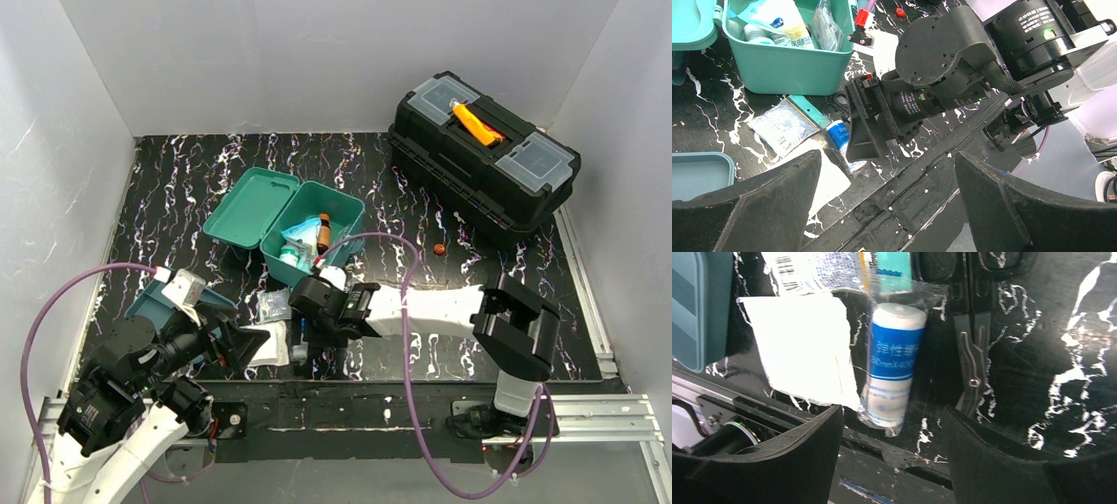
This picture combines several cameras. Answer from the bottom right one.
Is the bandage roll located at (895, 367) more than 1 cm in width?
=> Yes
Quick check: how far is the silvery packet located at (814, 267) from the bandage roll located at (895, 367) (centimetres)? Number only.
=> 8.2
